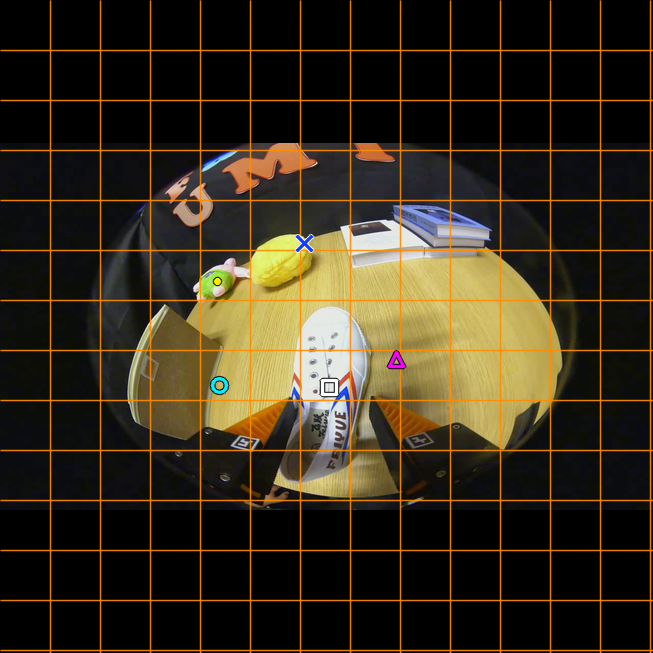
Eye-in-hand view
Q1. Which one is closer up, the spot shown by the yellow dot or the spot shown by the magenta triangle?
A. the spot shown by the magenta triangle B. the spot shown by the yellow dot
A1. A.

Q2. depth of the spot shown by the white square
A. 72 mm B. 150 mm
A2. B.

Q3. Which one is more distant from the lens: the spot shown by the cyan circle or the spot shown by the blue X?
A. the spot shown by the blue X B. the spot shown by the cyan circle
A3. A.

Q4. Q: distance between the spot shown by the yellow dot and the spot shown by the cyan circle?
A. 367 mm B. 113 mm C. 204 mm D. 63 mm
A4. A.

